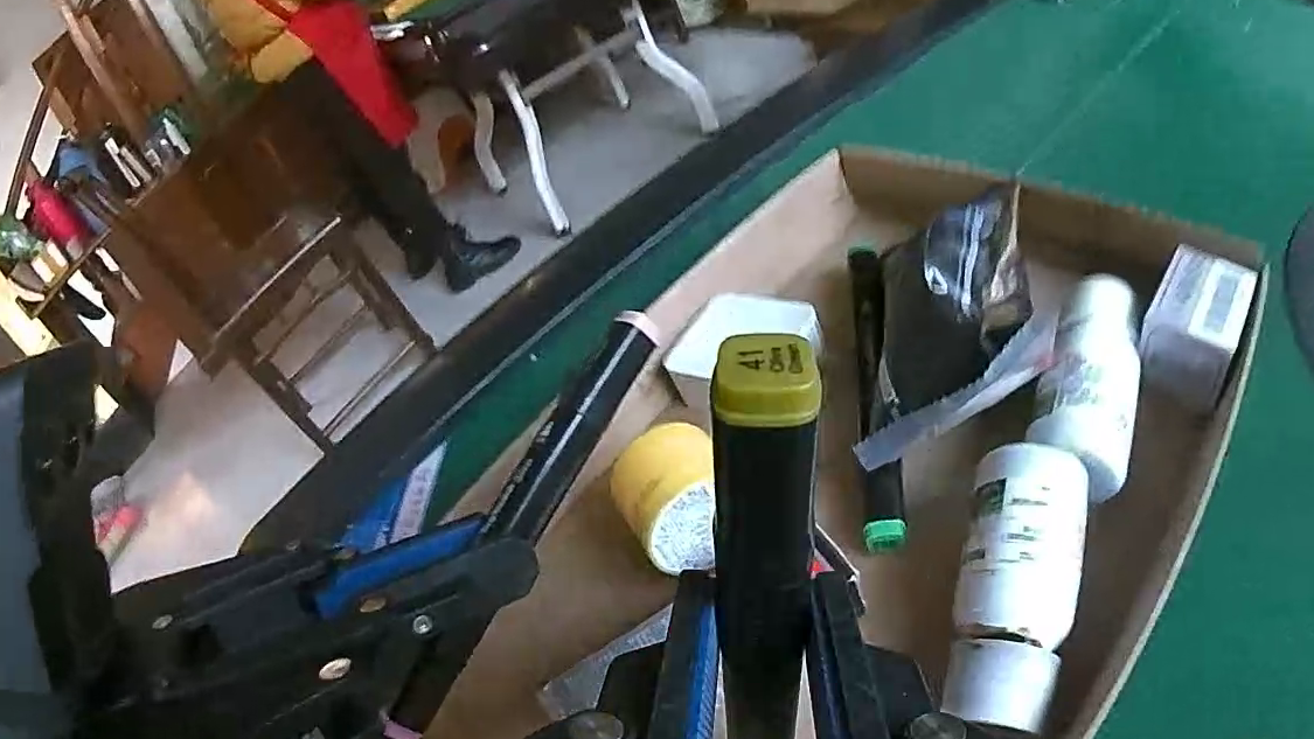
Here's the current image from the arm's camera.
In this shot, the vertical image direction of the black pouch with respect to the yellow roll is up.
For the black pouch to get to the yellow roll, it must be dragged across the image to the left.
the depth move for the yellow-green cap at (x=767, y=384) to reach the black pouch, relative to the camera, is farther
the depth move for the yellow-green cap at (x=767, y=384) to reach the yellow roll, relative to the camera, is farther
